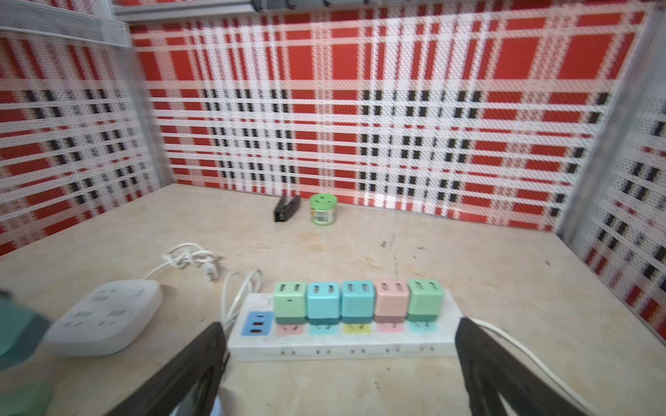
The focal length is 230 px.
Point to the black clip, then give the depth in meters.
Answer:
(286, 209), 0.580 meters

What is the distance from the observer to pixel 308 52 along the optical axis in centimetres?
57.6

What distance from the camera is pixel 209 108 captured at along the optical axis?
0.71 metres

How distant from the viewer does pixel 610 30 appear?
42.3 cm

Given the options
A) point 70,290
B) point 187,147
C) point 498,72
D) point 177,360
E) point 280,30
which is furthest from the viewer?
point 187,147

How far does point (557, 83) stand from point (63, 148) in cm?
114.6

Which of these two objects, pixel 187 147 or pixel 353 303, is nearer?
pixel 353 303

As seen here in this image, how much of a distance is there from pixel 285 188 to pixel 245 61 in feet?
1.15

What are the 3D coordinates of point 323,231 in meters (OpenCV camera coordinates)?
(-0.031, 0.062, 0.545)

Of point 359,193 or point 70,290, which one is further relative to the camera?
point 359,193

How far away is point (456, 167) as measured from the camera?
0.60 m

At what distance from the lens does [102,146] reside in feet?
2.16

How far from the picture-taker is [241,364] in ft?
0.93

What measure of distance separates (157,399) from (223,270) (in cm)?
40.7

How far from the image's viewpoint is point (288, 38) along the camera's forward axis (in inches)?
22.56

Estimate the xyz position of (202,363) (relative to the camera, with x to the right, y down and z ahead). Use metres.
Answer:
(-0.047, 0.052, 0.081)

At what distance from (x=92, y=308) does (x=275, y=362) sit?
0.870 ft

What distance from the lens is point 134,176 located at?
747mm
